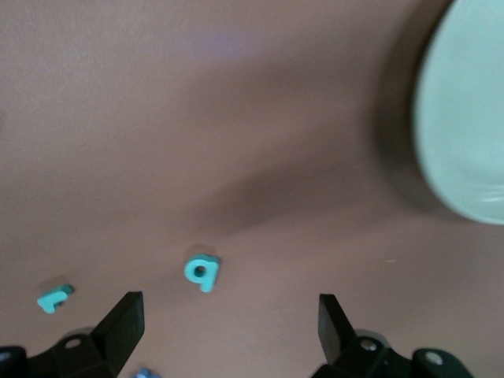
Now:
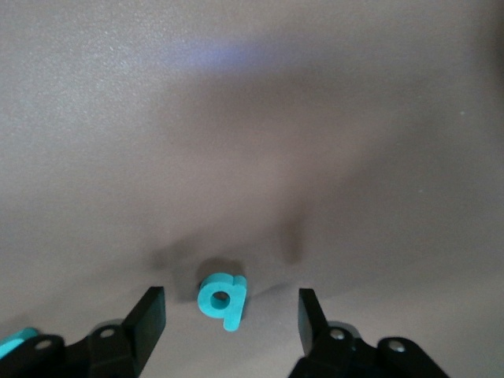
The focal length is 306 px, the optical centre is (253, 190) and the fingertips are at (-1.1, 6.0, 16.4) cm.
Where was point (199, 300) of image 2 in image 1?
[185, 270]
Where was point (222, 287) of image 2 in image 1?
[201, 263]
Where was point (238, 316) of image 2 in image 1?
[211, 282]
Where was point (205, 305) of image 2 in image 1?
[189, 274]
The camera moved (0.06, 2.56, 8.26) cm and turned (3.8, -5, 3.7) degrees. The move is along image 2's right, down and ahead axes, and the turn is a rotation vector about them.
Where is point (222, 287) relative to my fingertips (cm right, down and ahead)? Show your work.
In image 1: (201, 263)
Lens distortion: small
With the camera's turn undone = (201, 263) rotated by (-3.8, 5, -3.7) degrees = (233, 286)
Parallax in x = 233 − 222 = 11 px
Pixels from centre = 233 − 253 = -20 px
Depth = (focal length × move right − pixels from centre × move ahead) ÷ parallax = (306 × 0.06 − (-20) × 8.26) ÷ 11 = (18.36 − (-165.2)) ÷ 11 = 183.56 ÷ 11 = 16.7 cm
Right of the camera = (x − centre x) × depth ÷ focal length = (222 − 253) × 16.7 ÷ 306 = -1.7 cm
Down from the camera = (y − centre y) × depth ÷ focal length = (287 − 190) × 16.7 ÷ 306 = 5.3 cm
Offset = (right, down, depth) − fingertips = (-1.7, 5.3, 16.7) − (-1.1, 6.0, 16.4) = (-0.6, -0.7, 0.3) cm
Between the fingers? yes
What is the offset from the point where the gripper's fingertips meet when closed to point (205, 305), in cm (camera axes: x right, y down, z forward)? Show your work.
In image 1: (189, 274)
Lens distortion: small
With the camera's turn undone = (189, 274) rotated by (-3.8, 5, -3.7) degrees = (222, 298)
Parallax in x = 222 − 205 = 17 px
Pixels from centre = 222 − 253 = -31 px
Depth = (focal length × move right − pixels from centre × move ahead) ÷ parallax = (306 × 0.06 − (-31) × 8.26) ÷ 17 = (18.36 − (-256.06)) ÷ 17 = 274.42 ÷ 17 = 16.1 cm
Right of the camera = (x − centre x) × depth ÷ focal length = (205 − 253) × 16.1 ÷ 306 = -2.5 cm
Down from the camera = (y − centre y) × depth ÷ focal length = (305 − 190) × 16.1 ÷ 306 = 6.1 cm
Offset = (right, down, depth) − fingertips = (-2.5, 6.1, 16.1) − (-1.1, 6.0, 16.4) = (-1.4, 0.1, -0.3) cm
Between the fingers? yes
